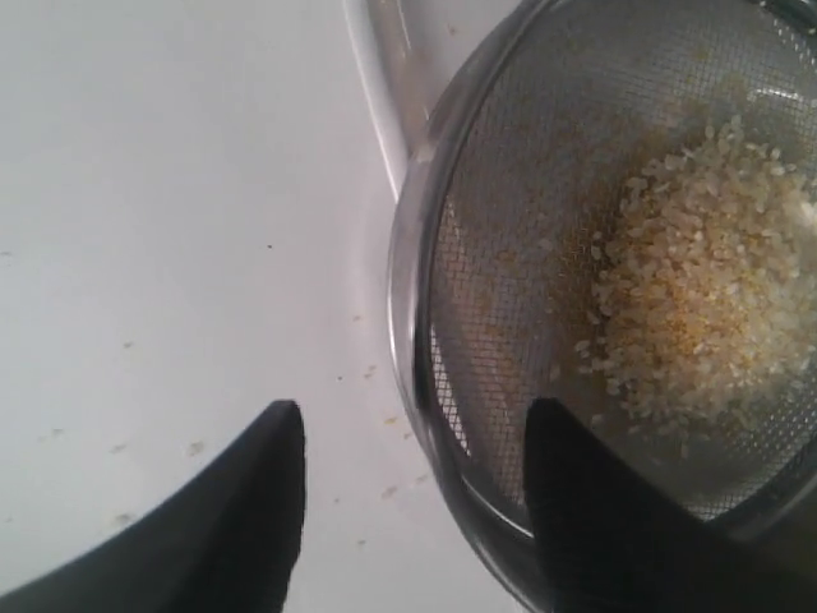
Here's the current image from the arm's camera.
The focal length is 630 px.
Q: What move in the gripper's own frame would carry the fingertips to the sieve at (407, 256)? A rough figure will do. Answer in a sentence.
A: To touch the sieve at (407, 256), the robot must shift its gripper 0 centimeters left, 1 centimeter up and 9 centimeters forward.
Q: The grains at (702, 307): still ahead of the fingertips after they advance 3 centimeters in the direction they face? Write 1 for yes and 0 for no.
A: 1
Q: What is the lateral distance, with direction, from the gripper tips to the grains at (702, 307)? A rough figure will do. Answer in a sentence.
A: Taken left-right from the claw, the grains at (702, 307) is located 9 centimeters right.
